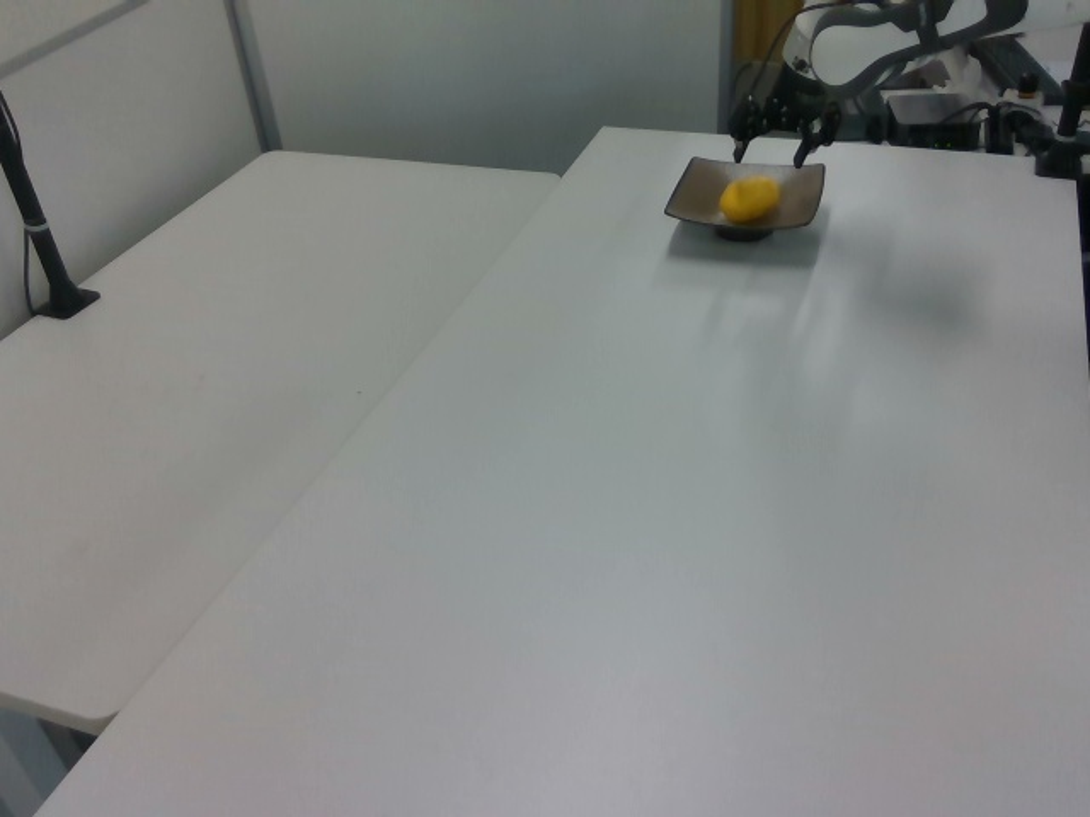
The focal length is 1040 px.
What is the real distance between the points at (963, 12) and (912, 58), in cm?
7.3
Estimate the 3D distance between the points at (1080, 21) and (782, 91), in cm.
40.0
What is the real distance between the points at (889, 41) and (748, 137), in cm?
32.2
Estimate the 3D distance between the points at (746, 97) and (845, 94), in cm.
22.0
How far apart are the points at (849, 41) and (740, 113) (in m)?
0.269
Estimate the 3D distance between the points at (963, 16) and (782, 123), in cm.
36.2
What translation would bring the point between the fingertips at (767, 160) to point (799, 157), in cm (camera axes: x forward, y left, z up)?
-0.3, -4.6, 0.4
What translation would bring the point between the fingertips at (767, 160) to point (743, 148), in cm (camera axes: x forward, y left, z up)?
-3.6, 4.1, 0.8
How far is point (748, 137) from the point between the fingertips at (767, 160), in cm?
7.0
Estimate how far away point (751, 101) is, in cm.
141.0
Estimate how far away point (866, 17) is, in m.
1.161
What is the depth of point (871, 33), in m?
1.157
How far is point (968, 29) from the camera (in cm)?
108.7
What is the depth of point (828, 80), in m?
1.212
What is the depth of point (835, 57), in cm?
118.9
